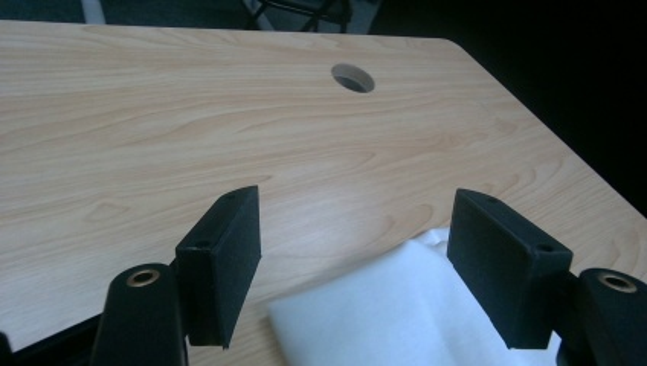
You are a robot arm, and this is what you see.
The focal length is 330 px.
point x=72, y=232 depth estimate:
174 millimetres.
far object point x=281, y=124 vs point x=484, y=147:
Point x=484, y=147.
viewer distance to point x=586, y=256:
294 millimetres.
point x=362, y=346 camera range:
153 millimetres.
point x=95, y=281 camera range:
163 millimetres.
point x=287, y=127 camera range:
276 millimetres.
